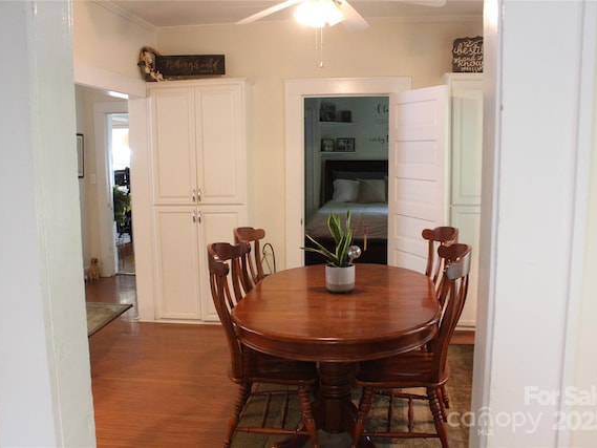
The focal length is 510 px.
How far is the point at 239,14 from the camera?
163 inches

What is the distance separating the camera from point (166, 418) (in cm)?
282

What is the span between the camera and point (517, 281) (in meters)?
0.77

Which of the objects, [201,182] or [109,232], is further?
[109,232]

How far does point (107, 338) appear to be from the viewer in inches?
162

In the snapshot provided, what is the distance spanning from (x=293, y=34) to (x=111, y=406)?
10.5 feet

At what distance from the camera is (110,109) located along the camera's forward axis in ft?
19.6

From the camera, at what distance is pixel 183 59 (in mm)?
4321

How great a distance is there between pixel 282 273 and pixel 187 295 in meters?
1.70

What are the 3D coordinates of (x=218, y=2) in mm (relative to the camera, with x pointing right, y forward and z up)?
(-603, 3828, 1673)

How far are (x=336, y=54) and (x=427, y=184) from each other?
1368 millimetres

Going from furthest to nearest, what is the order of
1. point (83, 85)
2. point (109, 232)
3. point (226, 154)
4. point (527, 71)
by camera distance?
point (109, 232) > point (226, 154) > point (83, 85) > point (527, 71)

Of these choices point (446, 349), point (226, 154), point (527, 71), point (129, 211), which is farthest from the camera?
point (129, 211)

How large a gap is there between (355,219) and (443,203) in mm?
2139

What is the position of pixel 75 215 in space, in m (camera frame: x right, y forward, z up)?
(-0.41, 0.92, 0.02)

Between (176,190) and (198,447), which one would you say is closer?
(198,447)

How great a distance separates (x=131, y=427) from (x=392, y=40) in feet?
11.4

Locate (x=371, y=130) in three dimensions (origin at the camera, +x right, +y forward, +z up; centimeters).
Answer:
(118, 818, 151)

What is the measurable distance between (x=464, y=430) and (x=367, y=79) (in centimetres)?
285

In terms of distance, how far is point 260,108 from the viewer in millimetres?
4476

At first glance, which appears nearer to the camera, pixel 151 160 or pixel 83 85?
pixel 83 85

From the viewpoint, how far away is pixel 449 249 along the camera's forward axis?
2.40 meters

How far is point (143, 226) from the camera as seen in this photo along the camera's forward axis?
445 cm
